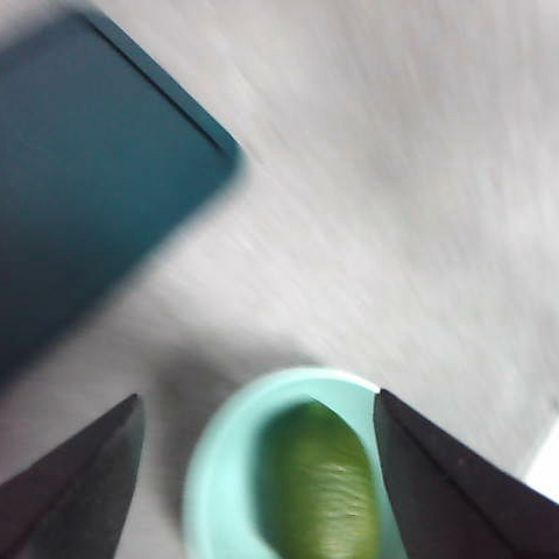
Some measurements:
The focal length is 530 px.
Q: Is the teal bowl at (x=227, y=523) left or right of the robot hand?
A: Left.
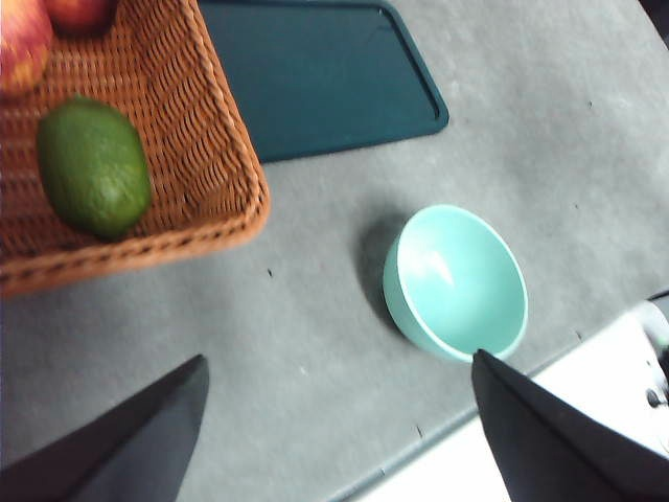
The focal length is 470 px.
Q: Is the teal bowl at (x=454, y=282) left or right of the robot hand?
A: Right.
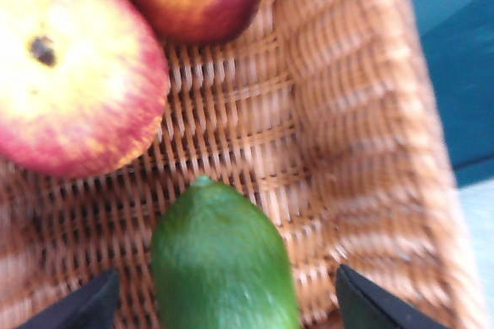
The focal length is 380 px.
Q: Is the wicker basket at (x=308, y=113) left or right of the robot hand?
A: Right.
